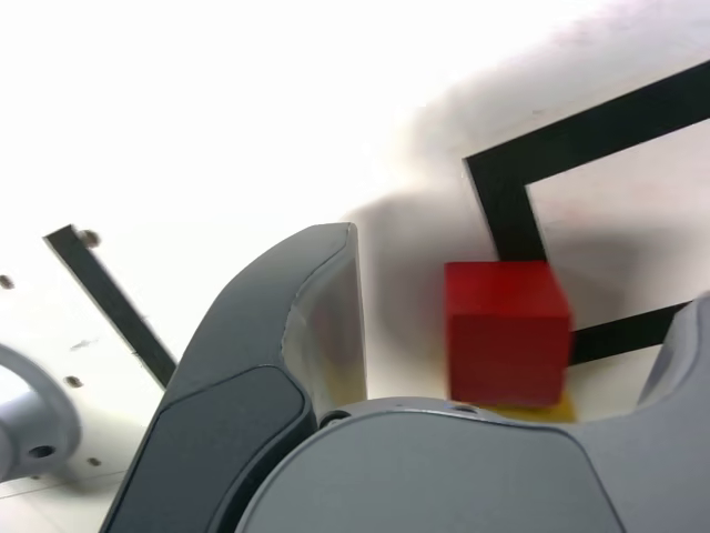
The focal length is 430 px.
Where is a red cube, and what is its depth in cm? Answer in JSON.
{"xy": [508, 321], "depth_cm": 14.0}
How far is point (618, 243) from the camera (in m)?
0.165
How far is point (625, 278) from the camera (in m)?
0.171
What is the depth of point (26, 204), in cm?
19.8
